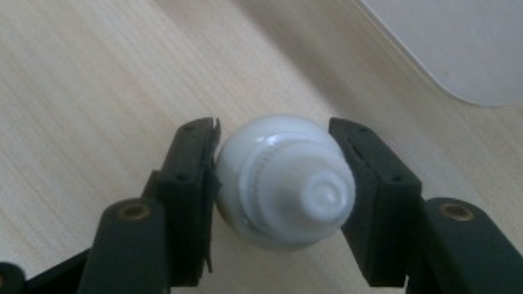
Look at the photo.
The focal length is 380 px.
The small white bottle is roughly 2.9 centimeters across.
The distance from the camera to the small white bottle is 7.0 centimeters.
